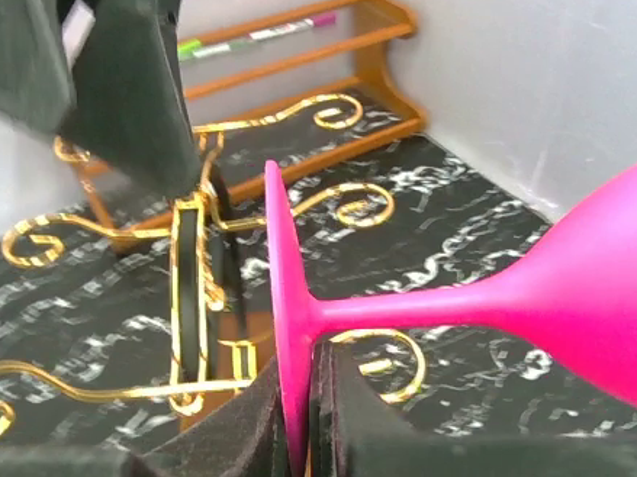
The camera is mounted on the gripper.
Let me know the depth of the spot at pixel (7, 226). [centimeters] about 80.9 cm
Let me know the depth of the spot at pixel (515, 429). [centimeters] about 53.5 cm
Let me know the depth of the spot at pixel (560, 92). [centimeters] about 67.4 cm
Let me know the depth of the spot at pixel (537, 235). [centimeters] about 71.8 cm
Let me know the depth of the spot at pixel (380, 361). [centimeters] about 59.9 cm
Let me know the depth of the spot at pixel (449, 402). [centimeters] about 56.0 cm
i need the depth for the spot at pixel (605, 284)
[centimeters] about 12.0 cm
